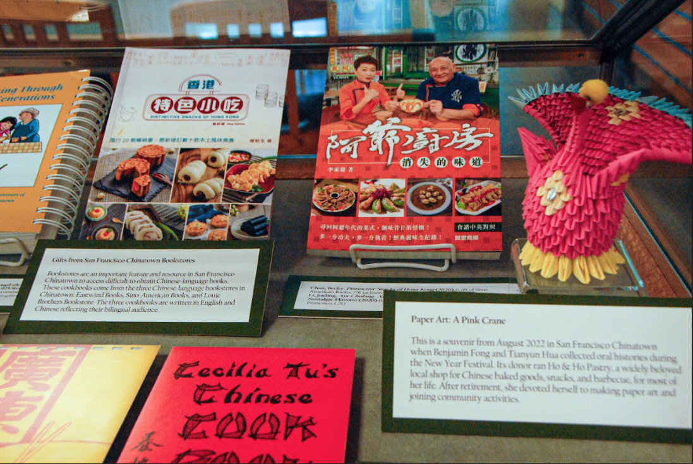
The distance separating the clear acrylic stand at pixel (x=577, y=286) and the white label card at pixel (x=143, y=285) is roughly 36 centimeters.
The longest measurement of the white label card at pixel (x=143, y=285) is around 19 centimeters.
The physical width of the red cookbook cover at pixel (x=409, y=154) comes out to 17 centimeters.
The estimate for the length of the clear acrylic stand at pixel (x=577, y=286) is 10 centimeters.
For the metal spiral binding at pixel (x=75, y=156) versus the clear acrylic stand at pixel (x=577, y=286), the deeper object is the metal spiral binding.
